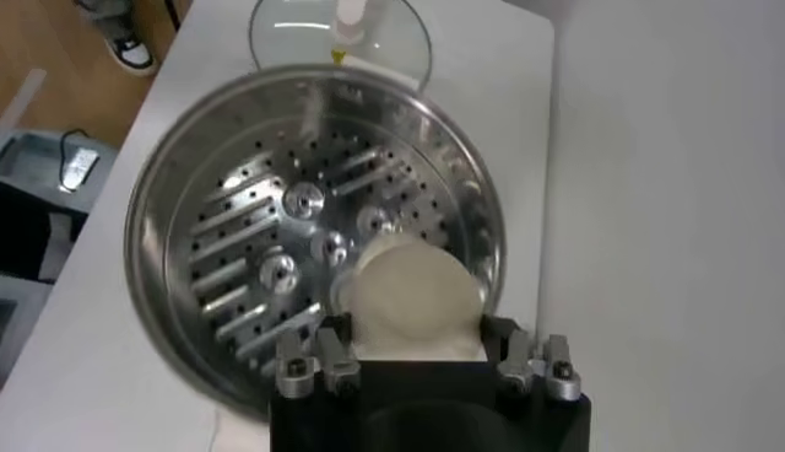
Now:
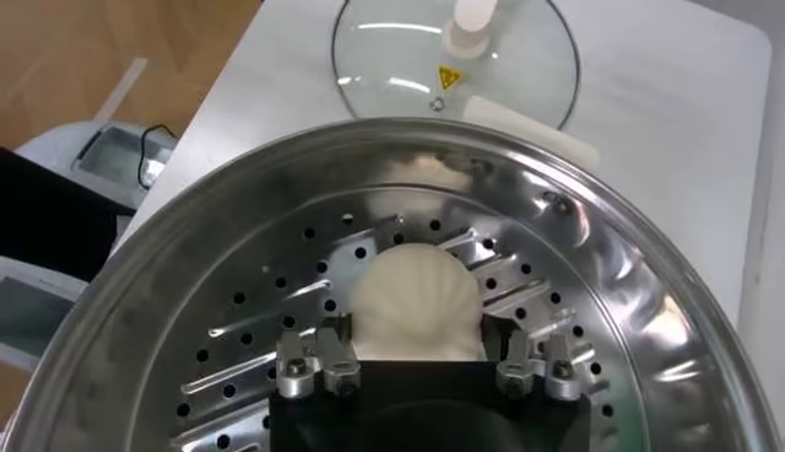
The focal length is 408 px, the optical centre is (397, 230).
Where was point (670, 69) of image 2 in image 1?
[492, 46]
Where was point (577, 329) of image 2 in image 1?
[424, 185]
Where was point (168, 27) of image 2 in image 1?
[64, 37]
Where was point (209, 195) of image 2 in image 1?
[209, 109]
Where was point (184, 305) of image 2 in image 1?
[191, 187]
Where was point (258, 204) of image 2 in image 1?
[231, 122]
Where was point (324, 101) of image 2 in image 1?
hidden
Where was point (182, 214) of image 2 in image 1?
[197, 118]
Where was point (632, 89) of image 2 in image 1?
[468, 61]
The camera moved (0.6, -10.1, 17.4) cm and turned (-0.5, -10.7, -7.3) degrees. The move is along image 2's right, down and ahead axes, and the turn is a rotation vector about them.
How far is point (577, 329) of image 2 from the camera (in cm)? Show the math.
Match in image 1: (424, 185)
Lens distortion: small
Without the rotation = (424, 185) rotated by (0.5, 10.7, 7.3) degrees = (508, 189)
Parallax in y = 189 - 329 = -140 px
Pixels from centre = 189 - 230 = -41 px
Depth = (focal length × move down - pixels from centre × move ahead) / parallax = (408 × (-10.1) - (-41) × 17.4) / (-140) = (-4120.8 - (-713.4)) / (-140) = -3407.4 / (-140) = 24.3 cm
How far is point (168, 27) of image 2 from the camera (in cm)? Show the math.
Match in image 1: (64, 37)
Lens distortion: small
Without the rotation = (64, 37) rotated by (0.5, 10.7, 7.3) degrees = (197, 23)
Parallax in x = 197 - 168 = 29 px
Pixels from centre = 197 - 397 = -200 px
Depth = (focal length × move right - pixels from centre × move ahead) / parallax = (408 × 0.6 - (-200) × 17.4) / 29 = (244.8 - (-3480)) / 29 = 3724.8 / 29 = 128.4 cm
